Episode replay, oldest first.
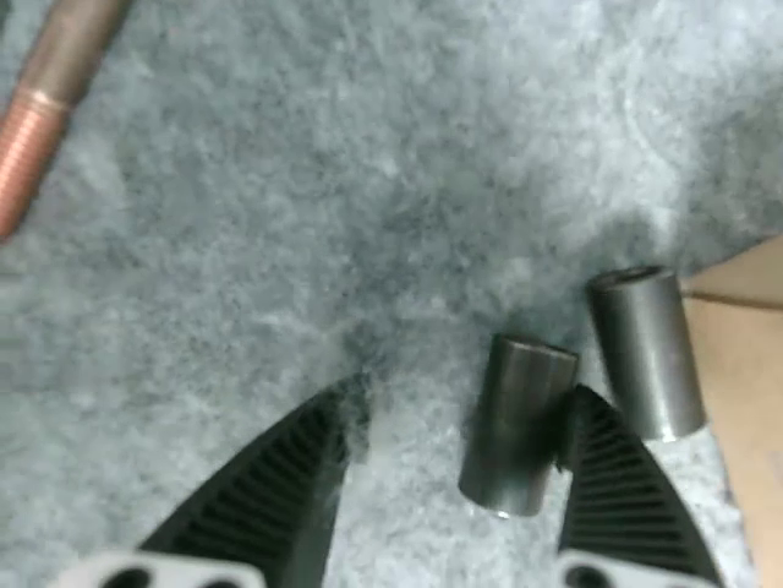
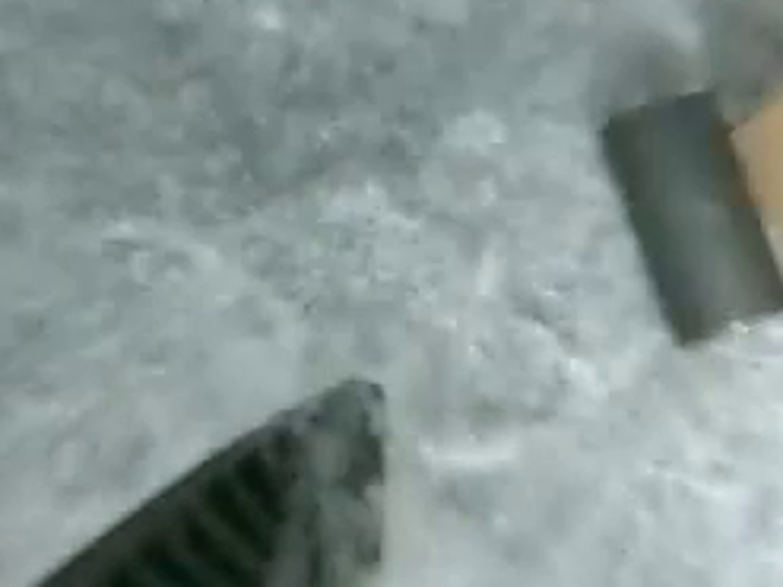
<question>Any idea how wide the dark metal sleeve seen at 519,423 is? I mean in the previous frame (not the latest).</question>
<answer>In reality, the dark metal sleeve seen at 519,423 is 18 mm wide.</answer>
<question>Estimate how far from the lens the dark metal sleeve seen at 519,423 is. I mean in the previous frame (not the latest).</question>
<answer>From the lens, the dark metal sleeve seen at 519,423 is about 115 mm away.</answer>
